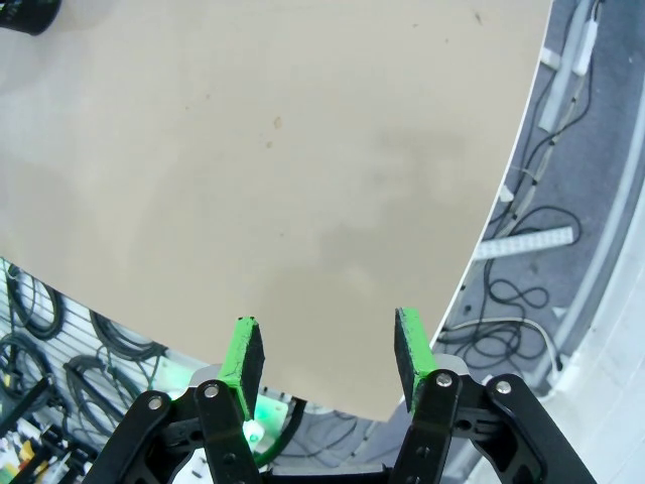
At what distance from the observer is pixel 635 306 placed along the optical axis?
3.126 feet

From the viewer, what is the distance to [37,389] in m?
0.56

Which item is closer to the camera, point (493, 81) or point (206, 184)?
point (493, 81)

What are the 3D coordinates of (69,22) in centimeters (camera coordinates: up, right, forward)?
(28.9, -32.5, 31.9)

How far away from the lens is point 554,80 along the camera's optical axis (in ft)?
3.47

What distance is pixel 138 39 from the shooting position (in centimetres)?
32.1

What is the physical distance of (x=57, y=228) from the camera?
0.39m

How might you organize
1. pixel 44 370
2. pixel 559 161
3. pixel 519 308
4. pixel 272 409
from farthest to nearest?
pixel 519 308, pixel 559 161, pixel 44 370, pixel 272 409

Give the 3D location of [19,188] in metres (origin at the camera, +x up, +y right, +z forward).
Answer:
(0.086, -0.427, 0.382)

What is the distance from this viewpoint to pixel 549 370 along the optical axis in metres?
1.33

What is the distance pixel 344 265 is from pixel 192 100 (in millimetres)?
229

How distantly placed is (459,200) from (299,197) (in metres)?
0.15

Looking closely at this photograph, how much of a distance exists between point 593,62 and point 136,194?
1555mm

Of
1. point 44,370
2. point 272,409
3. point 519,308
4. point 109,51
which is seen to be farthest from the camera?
point 519,308

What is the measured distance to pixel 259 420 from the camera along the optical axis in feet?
1.89

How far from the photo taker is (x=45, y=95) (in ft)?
1.13

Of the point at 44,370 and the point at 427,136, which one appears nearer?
the point at 427,136

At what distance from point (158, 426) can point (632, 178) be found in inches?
66.14

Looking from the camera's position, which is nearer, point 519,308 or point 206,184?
point 206,184

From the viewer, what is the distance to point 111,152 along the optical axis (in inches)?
14.06

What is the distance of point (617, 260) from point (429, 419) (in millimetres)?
1580

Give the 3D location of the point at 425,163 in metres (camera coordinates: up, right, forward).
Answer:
(0.080, 0.097, 0.330)

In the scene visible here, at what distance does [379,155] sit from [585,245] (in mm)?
1308
